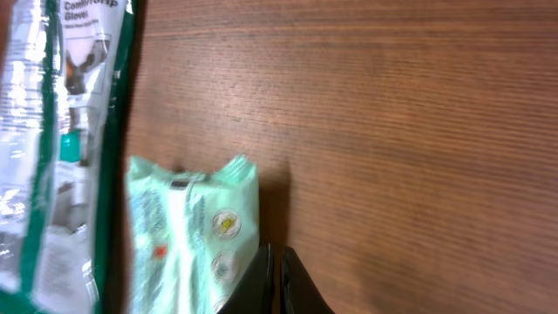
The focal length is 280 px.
Which has the larger depth value, the spot at (213, 176) or the spot at (215, 43)?
the spot at (215, 43)
Which one is closer up, the spot at (94, 291) or the spot at (211, 268)?
the spot at (211, 268)
What is the Euclidean distance between the spot at (461, 68) and the spot at (389, 222)? Report lengths in centimeters.
~7.1cm
What is the distance between the camera and the spot at (389, 222)? Report lengths in centimeters.
~12.5cm
So how far away from us is the spot at (461, 68) in this picture? Report lengths in centimeters.
~11.5cm
Less than 20cm from the camera: is that where the spot at (472, 68) is?
yes
